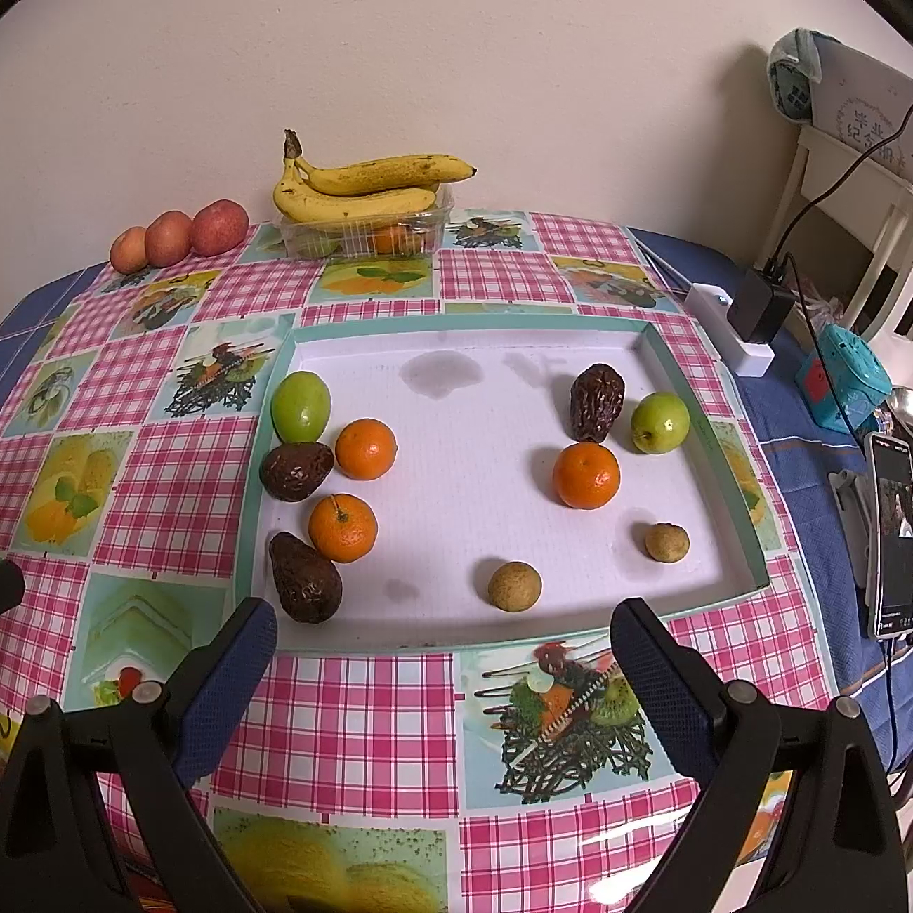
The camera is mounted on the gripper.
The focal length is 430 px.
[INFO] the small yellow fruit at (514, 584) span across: 2.5 cm
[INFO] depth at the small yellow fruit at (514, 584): 20.2 cm
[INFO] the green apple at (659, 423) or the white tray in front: the green apple
